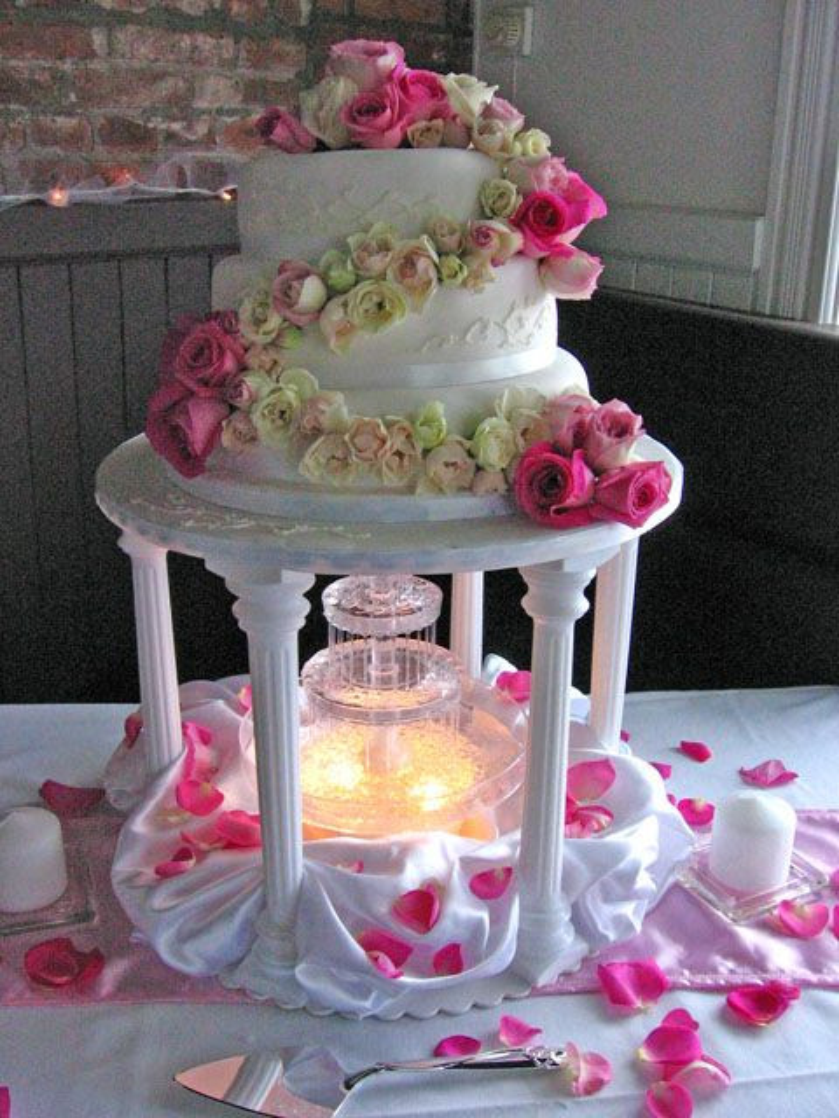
### width check, the white candle at (x=752, y=842) vs 0.028 m: is it wider
Return JSON.
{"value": true}

### Would a 0.06 m slot accommodate the cake server at (x=329, y=1078) widthwise? Return JSON.
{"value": true}

### Judging by the image, how wide do you think the wedding cake at (x=399, y=320) is? Give it in metres. Return JSON.
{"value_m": 0.34}

### So how long's the round cake platform at (x=338, y=540)? Give it in metres. Return JSON.
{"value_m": 0.38}

### Find the distance between the cake server at (x=329, y=1078) and the camera. Give it in metres. Return JSON.
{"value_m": 1.24}

### longest dimension the cake server at (x=329, y=1078)
Give it in metres. Return JSON.
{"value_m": 0.25}

